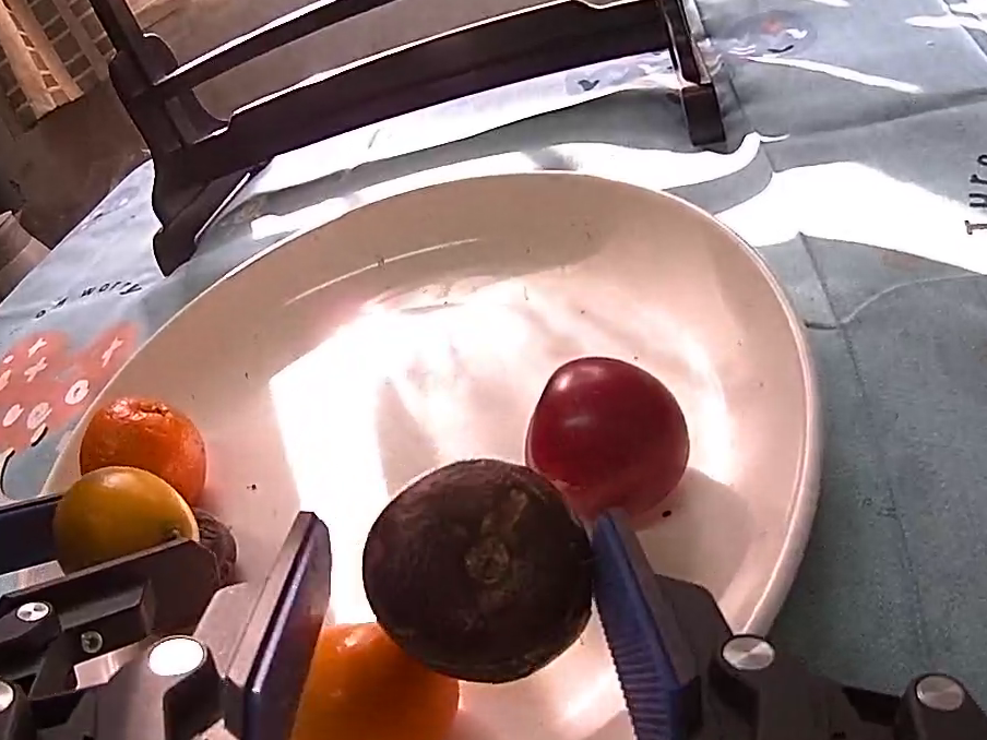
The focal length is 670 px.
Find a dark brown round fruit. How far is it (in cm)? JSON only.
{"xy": [477, 559], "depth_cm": 10.6}
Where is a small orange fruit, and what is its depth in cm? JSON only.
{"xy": [150, 436], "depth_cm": 19.8}
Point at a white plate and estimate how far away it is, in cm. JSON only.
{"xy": [393, 342], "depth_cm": 25.2}
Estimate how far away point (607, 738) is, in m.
0.111
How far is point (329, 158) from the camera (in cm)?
44.2
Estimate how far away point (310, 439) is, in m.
0.228
